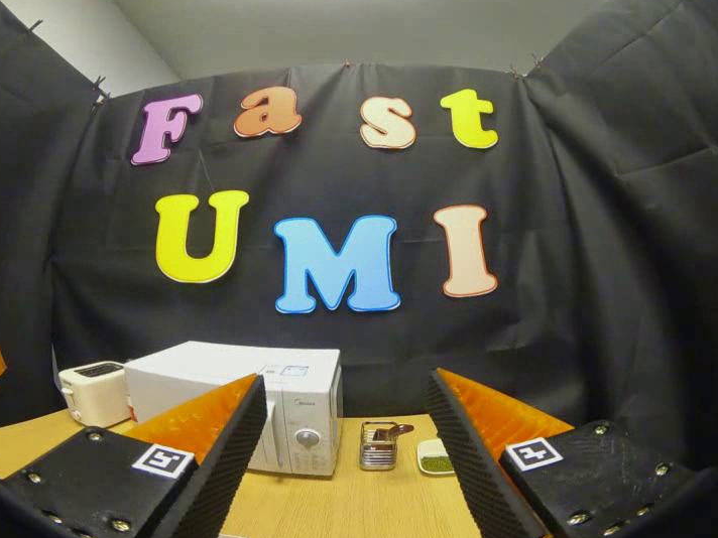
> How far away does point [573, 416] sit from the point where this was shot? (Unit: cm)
That's 73.2 cm.
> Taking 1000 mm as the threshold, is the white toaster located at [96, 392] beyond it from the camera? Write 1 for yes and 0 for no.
0
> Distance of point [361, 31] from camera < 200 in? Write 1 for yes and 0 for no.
1
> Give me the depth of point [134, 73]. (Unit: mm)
It's 1545 mm away.
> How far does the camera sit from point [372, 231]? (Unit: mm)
It's roughly 913 mm from the lens.
